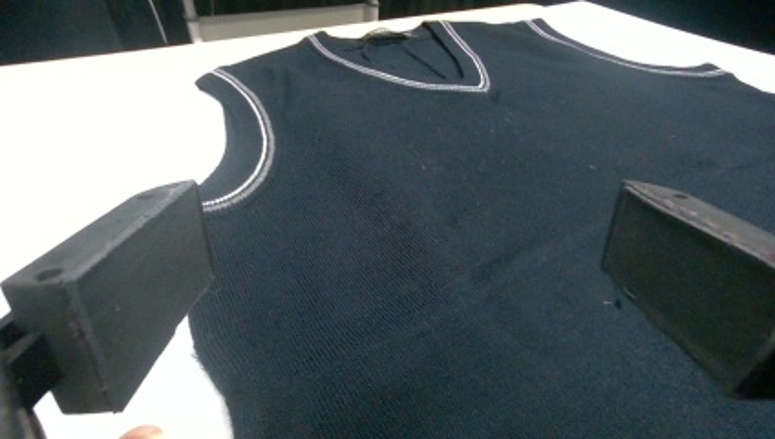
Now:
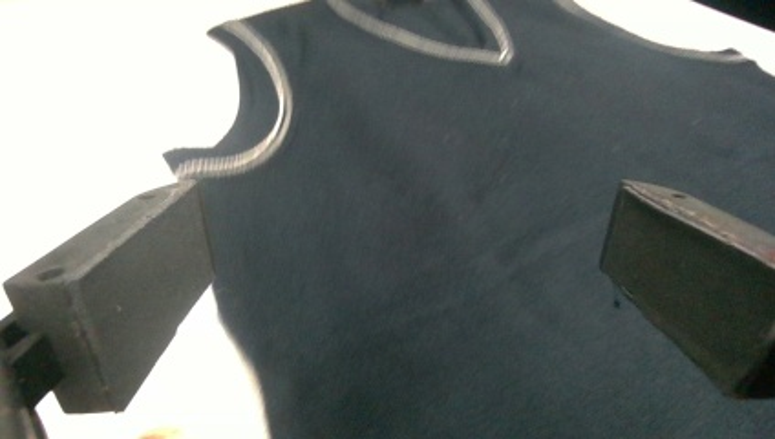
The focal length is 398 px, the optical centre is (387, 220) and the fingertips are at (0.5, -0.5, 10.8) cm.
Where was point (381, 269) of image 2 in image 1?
[356, 297]
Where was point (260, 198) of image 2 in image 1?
[240, 234]
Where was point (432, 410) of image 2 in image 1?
[404, 436]
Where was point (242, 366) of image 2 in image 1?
[214, 398]
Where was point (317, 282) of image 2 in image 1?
[292, 313]
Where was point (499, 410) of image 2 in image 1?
[475, 433]
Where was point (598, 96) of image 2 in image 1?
[575, 116]
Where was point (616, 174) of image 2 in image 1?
[593, 191]
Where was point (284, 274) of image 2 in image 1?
[260, 307]
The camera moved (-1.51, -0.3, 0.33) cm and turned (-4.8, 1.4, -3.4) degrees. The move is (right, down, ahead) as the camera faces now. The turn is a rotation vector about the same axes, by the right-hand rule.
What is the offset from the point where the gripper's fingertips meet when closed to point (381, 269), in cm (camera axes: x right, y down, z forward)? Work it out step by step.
In image 1: (356, 297)
Lens distortion: small
With the camera's turn undone = (356, 297) rotated by (4.8, -1.4, 3.4) degrees = (343, 261)
Disparity in x = 343 - 381 = -38 px
Pixels from centre = 343 - 387 = -44 px
Depth = (focal length * move right - pixels from centre * move ahead) / disparity = (398 * (-1.51) - (-44) * 0.33) / (-38) = (-600.98 - (-14.52)) / (-38) = -586.46 / (-38) = 15.4 cm
Right of the camera = (x - centre x) * depth / focal length = (381 - 387) * 15.4 / 398 = -0.2 cm
Down from the camera = (y - centre y) * depth / focal length = (269 - 220) * 15.4 / 398 = 1.9 cm
Offset = (right, down, depth) - fingertips = (-0.2, 1.9, 15.4) - (0.5, -0.5, 10.8) = (-0.7, 2.4, 4.6) cm
If I closed now, would that point be between the fingertips? no
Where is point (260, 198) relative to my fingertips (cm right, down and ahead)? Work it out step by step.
In image 1: (240, 234)
Lens distortion: small
With the camera's turn undone = (240, 234) rotated by (4.8, -1.4, 3.4) degrees = (229, 191)
Disparity in x = 229 - 260 = -31 px
Pixels from centre = 229 - 387 = -158 px
Depth = (focal length * move right - pixels from centre * move ahead) / disparity = (398 * (-1.51) - (-158) * 0.33) / (-31) = (-600.98 - (-52.14)) / (-31) = -548.84 / (-31) = 17.7 cm
Right of the camera = (x - centre x) * depth / focal length = (260 - 387) * 17.7 / 398 = -5.6 cm
Down from the camera = (y - centre y) * depth / focal length = (198 - 220) * 17.7 / 398 = -1.0 cm
Offset = (right, down, depth) - fingertips = (-5.6, -1.0, 17.7) - (0.5, -0.5, 10.8) = (-6.1, -0.5, 6.9) cm
If I closed now, would that point be between the fingertips? no
